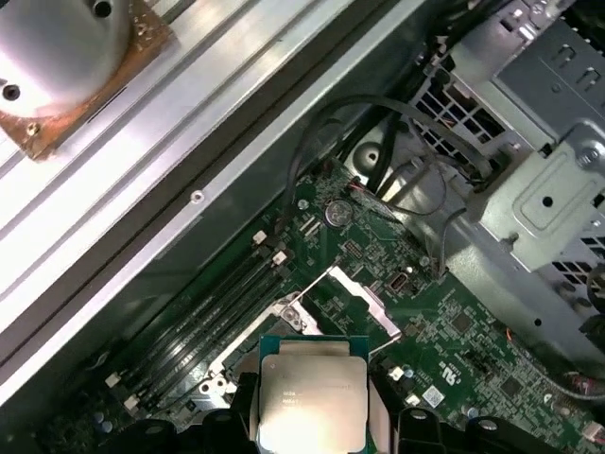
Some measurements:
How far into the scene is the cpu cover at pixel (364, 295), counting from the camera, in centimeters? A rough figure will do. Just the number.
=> 23
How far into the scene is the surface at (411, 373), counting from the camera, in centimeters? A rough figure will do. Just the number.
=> 27
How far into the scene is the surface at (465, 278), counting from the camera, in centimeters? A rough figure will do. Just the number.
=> 29
